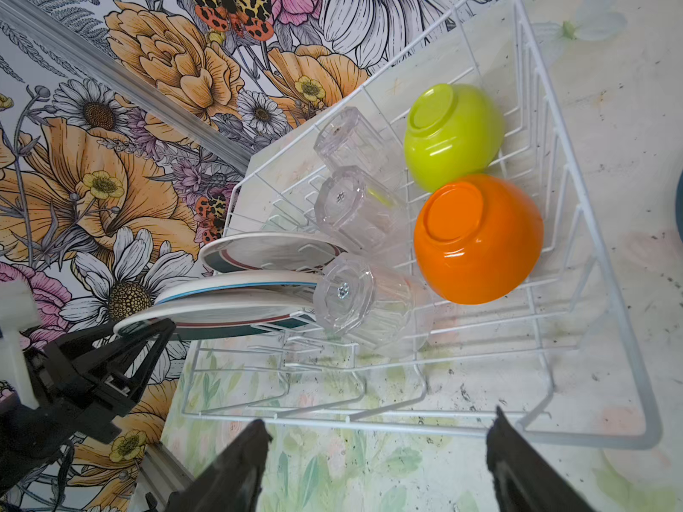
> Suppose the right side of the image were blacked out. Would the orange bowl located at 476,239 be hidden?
yes
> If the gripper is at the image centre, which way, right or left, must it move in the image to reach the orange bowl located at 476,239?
right
